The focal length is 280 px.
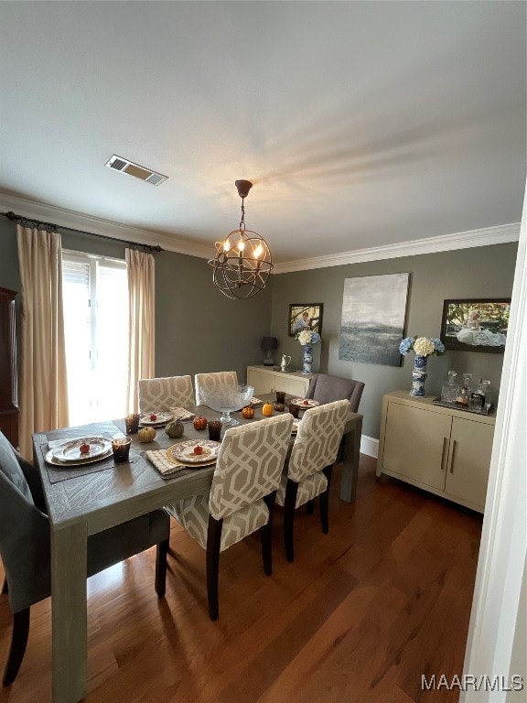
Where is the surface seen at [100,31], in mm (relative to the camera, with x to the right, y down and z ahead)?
(-542, -1061, 934)

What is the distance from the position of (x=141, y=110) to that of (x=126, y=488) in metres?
1.67

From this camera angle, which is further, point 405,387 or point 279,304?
point 279,304

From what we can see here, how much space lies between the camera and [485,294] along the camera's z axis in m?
2.57

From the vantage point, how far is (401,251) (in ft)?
10.0

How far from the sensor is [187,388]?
2.57 m

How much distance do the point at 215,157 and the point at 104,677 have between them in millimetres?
2515

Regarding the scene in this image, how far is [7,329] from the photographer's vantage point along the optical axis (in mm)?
2104

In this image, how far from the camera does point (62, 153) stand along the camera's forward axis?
1643 mm

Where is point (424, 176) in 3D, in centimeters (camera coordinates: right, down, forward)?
(98, -106, 171)

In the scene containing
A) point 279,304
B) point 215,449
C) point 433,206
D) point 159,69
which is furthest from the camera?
point 279,304

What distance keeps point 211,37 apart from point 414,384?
2.81 meters

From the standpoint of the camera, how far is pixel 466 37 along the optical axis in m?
0.89

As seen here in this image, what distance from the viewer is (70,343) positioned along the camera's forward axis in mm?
2809

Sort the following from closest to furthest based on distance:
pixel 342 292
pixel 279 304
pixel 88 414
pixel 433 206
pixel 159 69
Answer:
pixel 159 69 < pixel 433 206 < pixel 88 414 < pixel 342 292 < pixel 279 304

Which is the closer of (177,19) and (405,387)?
(177,19)

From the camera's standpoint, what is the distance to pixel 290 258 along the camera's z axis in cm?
396

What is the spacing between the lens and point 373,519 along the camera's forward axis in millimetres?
2227

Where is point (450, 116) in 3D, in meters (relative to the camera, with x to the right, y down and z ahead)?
(0.81, -1.02, 1.23)

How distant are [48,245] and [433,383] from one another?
3918mm

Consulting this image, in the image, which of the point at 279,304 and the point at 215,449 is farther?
the point at 279,304

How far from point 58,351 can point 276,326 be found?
2.86 meters

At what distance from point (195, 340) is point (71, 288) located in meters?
1.44
